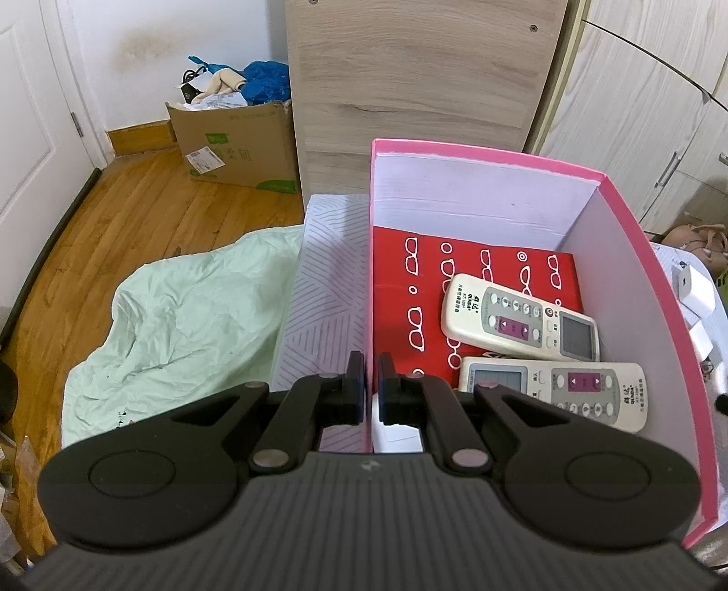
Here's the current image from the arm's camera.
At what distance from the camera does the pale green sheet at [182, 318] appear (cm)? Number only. 60.7
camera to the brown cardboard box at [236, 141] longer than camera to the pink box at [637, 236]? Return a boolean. true
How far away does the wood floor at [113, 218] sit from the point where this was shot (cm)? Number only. 80.1
